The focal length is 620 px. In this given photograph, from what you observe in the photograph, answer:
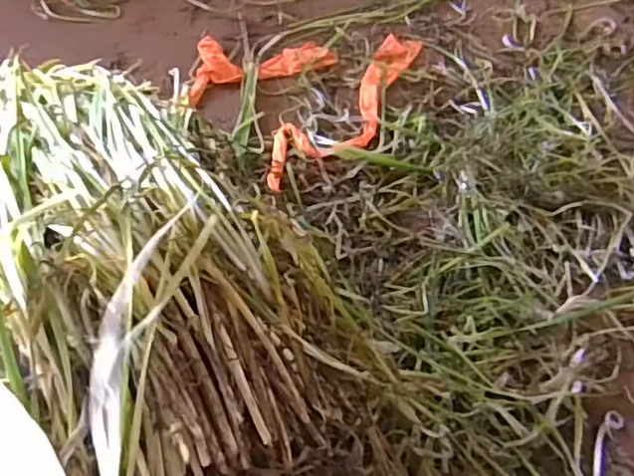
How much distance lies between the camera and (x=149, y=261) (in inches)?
19.06

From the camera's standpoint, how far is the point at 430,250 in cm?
95.6

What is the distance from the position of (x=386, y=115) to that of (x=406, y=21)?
10.89 inches

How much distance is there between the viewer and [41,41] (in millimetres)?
1156

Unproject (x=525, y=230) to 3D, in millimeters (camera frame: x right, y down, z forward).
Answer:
(338, -12, 1003)

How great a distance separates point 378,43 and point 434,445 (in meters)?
0.80

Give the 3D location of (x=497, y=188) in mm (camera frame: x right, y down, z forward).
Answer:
(295, -81, 1010)

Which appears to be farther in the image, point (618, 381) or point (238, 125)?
point (238, 125)

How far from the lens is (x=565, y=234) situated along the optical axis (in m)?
1.01

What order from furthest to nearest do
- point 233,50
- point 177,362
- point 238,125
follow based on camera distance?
point 233,50 → point 238,125 → point 177,362

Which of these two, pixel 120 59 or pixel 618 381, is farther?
pixel 120 59

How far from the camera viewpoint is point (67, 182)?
1.683 feet

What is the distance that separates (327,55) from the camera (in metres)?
1.20

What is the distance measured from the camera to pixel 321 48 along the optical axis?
121.2cm

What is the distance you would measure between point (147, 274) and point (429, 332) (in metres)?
0.47

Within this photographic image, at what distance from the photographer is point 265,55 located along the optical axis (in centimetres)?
118.1

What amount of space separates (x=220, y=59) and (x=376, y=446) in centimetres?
78.1

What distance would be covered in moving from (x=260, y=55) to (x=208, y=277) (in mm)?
775

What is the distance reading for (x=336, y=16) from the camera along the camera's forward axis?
4.186 feet

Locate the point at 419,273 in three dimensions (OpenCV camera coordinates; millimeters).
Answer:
(154, 53, 925)

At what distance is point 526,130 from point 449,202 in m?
0.22

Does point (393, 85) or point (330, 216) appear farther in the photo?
point (393, 85)

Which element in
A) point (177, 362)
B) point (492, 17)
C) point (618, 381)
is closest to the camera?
point (177, 362)
